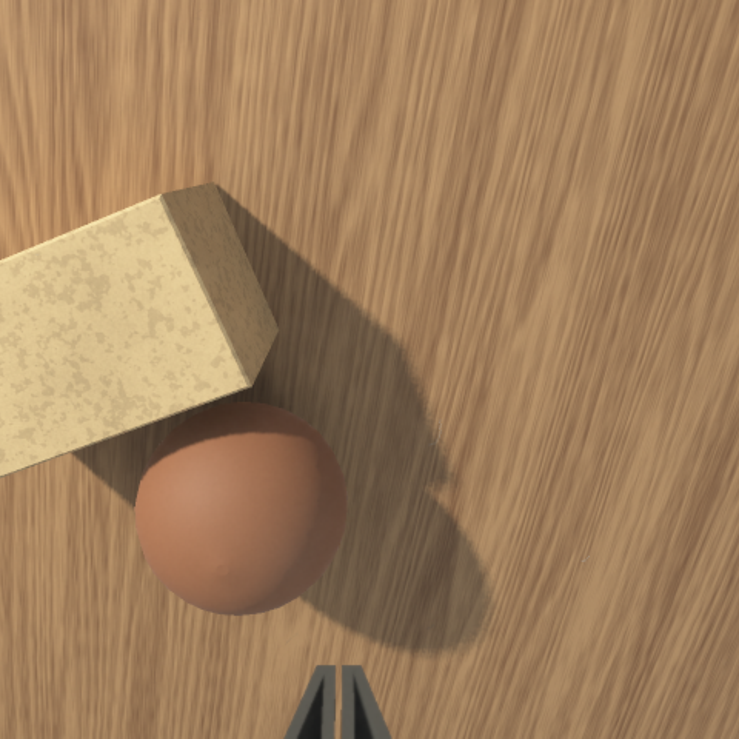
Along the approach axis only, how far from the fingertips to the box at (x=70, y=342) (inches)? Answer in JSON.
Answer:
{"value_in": 3.2}
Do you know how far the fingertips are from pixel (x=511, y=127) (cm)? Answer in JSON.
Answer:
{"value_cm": 17.0}
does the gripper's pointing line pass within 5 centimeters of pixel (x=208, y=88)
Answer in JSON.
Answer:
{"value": false}
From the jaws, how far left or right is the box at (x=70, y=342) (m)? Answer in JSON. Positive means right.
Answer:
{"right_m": -0.069}
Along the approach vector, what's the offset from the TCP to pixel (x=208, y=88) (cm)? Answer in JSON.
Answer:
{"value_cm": 13.8}
